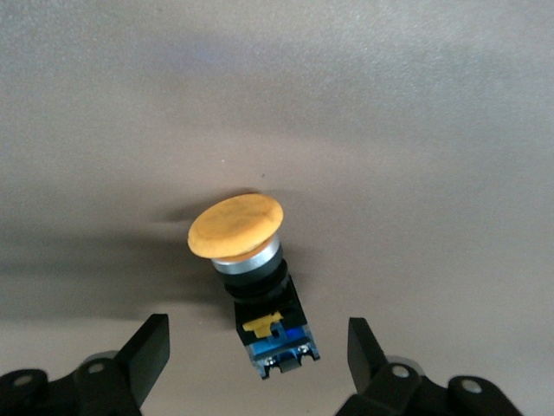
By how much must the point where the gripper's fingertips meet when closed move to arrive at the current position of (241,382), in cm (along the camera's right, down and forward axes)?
(-1.2, 4.1, 3.7)

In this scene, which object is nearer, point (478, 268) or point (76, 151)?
point (76, 151)

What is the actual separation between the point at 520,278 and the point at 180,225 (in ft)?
0.669

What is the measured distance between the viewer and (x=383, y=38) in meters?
0.129

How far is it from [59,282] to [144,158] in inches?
2.85

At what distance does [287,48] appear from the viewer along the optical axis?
124 mm

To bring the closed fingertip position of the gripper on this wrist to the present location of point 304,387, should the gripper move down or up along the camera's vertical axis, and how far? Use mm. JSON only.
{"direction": "down", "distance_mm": 51}

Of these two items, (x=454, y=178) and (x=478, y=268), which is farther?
(x=478, y=268)

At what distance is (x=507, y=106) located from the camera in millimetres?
151

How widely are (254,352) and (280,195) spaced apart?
7.0cm

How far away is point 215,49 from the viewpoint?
4.73 inches

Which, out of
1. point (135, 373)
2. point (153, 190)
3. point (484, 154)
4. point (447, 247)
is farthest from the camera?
point (447, 247)

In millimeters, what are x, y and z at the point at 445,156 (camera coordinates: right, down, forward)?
(78, -26, 157)

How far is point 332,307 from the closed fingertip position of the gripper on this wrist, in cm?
4.7

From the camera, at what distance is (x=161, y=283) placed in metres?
0.160

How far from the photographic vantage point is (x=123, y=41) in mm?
114

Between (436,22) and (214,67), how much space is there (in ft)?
0.288

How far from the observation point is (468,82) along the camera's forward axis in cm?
14.3

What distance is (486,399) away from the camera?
0.093m

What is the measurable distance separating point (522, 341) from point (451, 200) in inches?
5.69

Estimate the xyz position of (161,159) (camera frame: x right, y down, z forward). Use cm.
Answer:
(-4.7, -2.1, 13.4)

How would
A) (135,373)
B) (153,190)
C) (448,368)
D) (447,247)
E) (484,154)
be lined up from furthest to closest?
(448,368), (447,247), (484,154), (153,190), (135,373)

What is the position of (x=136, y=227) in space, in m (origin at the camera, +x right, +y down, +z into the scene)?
(-0.062, 0.007, 0.145)

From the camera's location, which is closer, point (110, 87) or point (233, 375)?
point (110, 87)

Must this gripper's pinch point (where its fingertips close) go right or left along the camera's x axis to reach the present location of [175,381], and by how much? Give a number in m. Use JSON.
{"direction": "left", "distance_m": 0.050}

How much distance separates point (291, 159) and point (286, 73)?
35mm

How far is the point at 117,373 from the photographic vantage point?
10.4 cm
